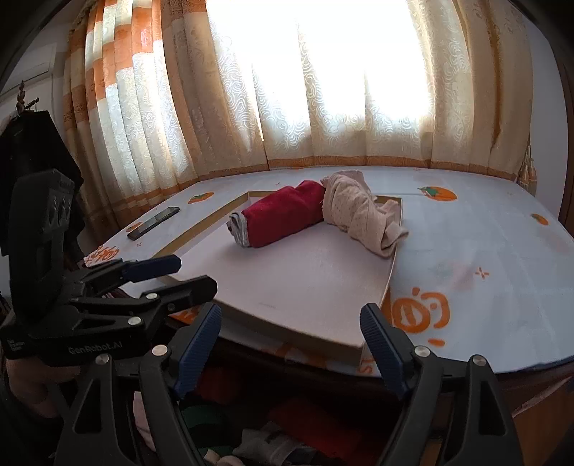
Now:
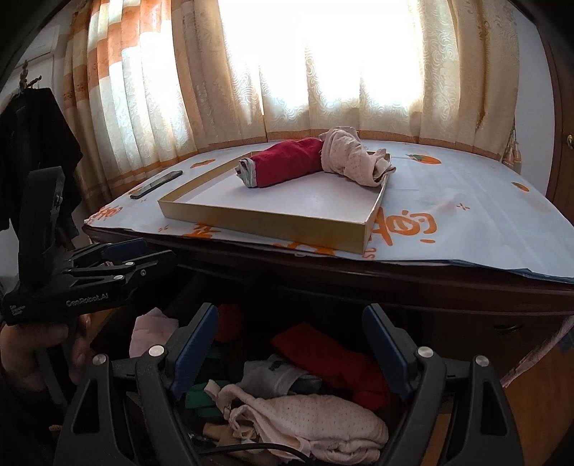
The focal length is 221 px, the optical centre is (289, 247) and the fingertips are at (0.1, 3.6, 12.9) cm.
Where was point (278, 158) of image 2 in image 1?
[273, 213]
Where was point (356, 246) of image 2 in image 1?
[351, 360]
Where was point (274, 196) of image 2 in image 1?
[268, 265]
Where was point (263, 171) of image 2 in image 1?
[256, 230]
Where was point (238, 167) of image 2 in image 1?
[229, 223]
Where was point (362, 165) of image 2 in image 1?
[369, 229]
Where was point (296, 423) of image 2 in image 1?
out of view
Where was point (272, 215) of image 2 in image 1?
[258, 319]
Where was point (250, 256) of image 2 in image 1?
[237, 352]
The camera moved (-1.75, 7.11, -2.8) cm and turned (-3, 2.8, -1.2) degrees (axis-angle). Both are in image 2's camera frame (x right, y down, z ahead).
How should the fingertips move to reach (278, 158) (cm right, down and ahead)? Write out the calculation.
Same point in image 1: (273, 213)
Lens distortion: too large to triangulate
Depth ≈ 30.0 cm
Right of the camera ≈ -1.6 cm
Down from the camera ≈ -12.8 cm
From the fingertips = (right, down, depth) - fingertips = (-1.6, -12.8, 30.0) - (0.1, 3.6, 12.9) = (-1.7, -16.4, 17.1) cm
Between the fingers? no
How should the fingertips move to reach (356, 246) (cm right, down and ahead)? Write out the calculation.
Same point in image 1: (351, 360)
Lens distortion: too large to triangulate
Depth ≈ 16.5 cm
Right of the camera = (x - centre x) × depth / focal length = (356 - 289) × 16.5 / 221 = 5.0 cm
Down from the camera = (y - centre y) × depth / focal length = (246 - 247) × 16.5 / 221 = -0.1 cm
From the fingertips = (right, down, depth) - fingertips = (5.0, -0.1, 16.5) - (0.1, 3.6, 12.9) = (4.9, -3.7, 3.6) cm
Between the fingers? no
